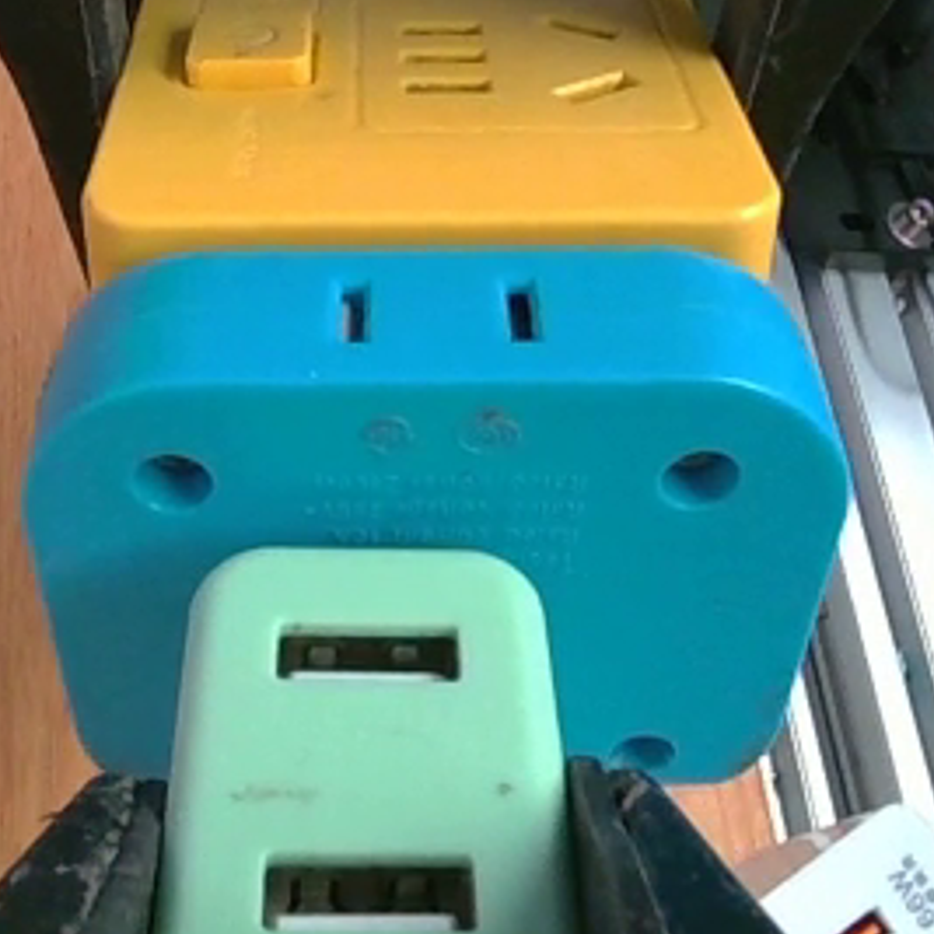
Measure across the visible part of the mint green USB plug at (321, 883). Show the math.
Actual span: about 2.5 cm
Edge pixels: (162, 883), (571, 883)
Span in pixels = 571 - 162 = 409 px
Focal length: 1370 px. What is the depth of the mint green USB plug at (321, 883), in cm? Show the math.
Depth = focal length * actual span / span in pixels = 1370 * 2.5 / 409 = 8.4 cm
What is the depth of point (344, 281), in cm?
10.6
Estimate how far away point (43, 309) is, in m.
0.335
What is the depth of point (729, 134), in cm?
12.1
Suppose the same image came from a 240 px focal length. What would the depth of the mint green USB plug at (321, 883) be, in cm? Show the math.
Depth = focal length * actual span / span in pixels = 240 * 2.5 / 409 = 1.5 cm
